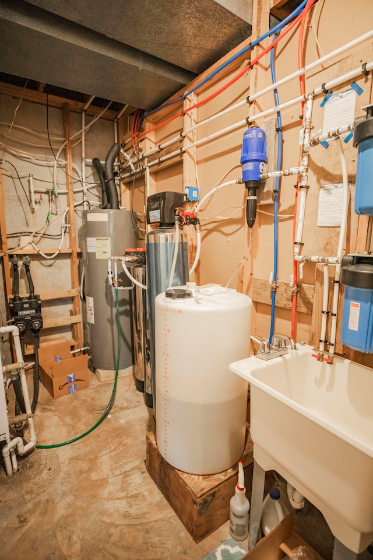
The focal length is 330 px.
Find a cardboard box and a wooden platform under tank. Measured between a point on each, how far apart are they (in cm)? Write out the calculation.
Cardboard box: pixel (62, 370), depth ≈ 245.8 cm
Wooden platform under tank: pixel (197, 490), depth ≈ 139.8 cm
Gap in the image plane ≈ 100.9 cm
Depth gap = 245.8 - 139.8 = 106.0 cm
Distance = √(gap in the image plane² + depth gap²) = √(100.9² + 106.0²) = 146.3 cm
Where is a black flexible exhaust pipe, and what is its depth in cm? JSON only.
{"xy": [111, 176], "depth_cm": 281.4}
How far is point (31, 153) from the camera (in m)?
2.82
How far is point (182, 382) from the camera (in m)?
1.42
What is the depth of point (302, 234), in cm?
159.8
